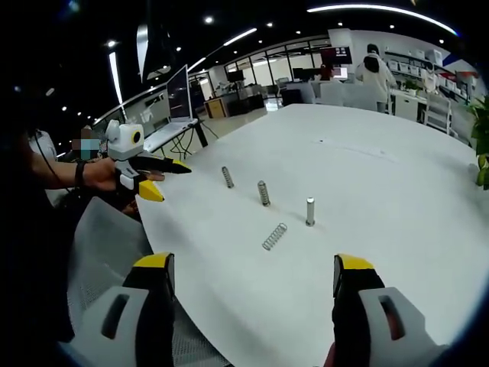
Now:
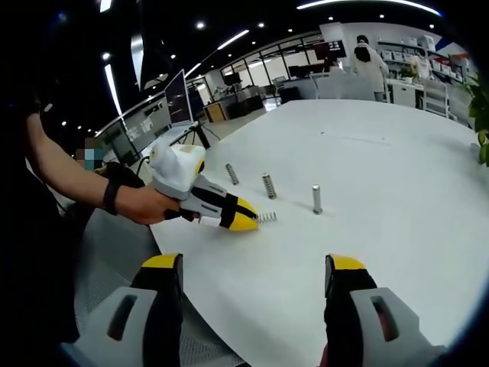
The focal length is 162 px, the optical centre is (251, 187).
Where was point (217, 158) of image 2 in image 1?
[213, 159]
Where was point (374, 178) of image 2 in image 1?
[369, 193]
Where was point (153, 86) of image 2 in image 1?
[156, 77]
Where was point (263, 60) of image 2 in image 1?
[268, 60]
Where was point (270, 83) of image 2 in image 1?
[272, 83]
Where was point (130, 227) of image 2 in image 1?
[123, 223]
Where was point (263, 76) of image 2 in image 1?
[266, 75]
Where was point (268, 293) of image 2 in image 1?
[256, 301]
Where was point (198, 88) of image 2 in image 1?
[200, 82]
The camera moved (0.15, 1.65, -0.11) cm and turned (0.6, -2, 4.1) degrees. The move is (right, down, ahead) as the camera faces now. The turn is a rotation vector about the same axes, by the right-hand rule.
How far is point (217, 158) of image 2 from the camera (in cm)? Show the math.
In image 1: (213, 159)
Lens distortion: small
With the camera's turn undone = (213, 159) rotated by (-0.6, 2, -4.1) degrees = (217, 164)
Parallax in y = 164 − 158 = 6 px, too small to triangulate
Depth by eye ≈ 61.3 cm
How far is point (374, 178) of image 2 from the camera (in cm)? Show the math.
In image 1: (369, 193)
Lens distortion: too large to triangulate
Depth by eye ≈ 27.4 cm
